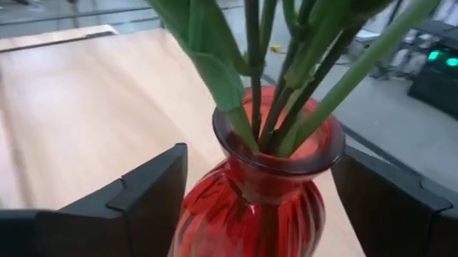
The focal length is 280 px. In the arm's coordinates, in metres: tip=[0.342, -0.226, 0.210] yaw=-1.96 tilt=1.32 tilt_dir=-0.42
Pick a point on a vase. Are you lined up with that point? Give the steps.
Vase: pixel (252, 215)
Going straight down, the gripper lands at: (232, 254)
Gap right in the image ≈ -0.003 m
Gap up in the image ≈ -0.024 m (as if seen from straight overhead; perspective puts the point's pixel above the landing spot)
Image right, in the arm's axes = (cos(yaw), sin(yaw)) = (cos(-1.96), sin(-1.96)) = (-0.379, -0.925)
Image up, in the arm's axes = (-sin(yaw), cos(yaw)) = (0.925, -0.379)
Move = gap right · image right + gap up · image up = -0.003 · (-0.379, -0.925) + (-0.024) · (0.925, -0.379) = (-0.021, 0.012) m
New position = tip + move = (0.342, -0.226) + (-0.021, 0.012) = (0.321, -0.214) m
Distance to move = √((-0.021)² + 0.012²) = 0.024 m
Lined up (within 0.02 m)? 0.024 ≥ 0.02, so no
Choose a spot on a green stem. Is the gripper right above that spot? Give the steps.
Green stem: pixel (324, 107)
Going straight down, the gripper lands at: (232, 254)
Gap right in the image ≈ 0.011 m
Gap up in the image ≈ -0.012 m (as if seen from straight overhead; perspective puts the point's pixel above the landing spot)
Image right, in the arm's axes = (cos(yaw), sin(yaw)) = (cos(-1.96), sin(-1.96)) = (-0.379, -0.925)
Image up, in the arm's axes = (-sin(yaw), cos(yaw)) = (0.925, -0.379)
Move = gap right · image right + gap up · image up = 0.011 · (-0.379, -0.925) + (-0.012) · (0.925, -0.379) = (-0.015, -0.006) m
New position = tip + move = (0.342, -0.226) + (-0.015, -0.006) = (0.327, -0.232) m
Distance to move = √((-0.015)² + (-0.006)²) = 0.016 m
Lined up (within 0.02 m)? 0.016 < 0.02, so yes
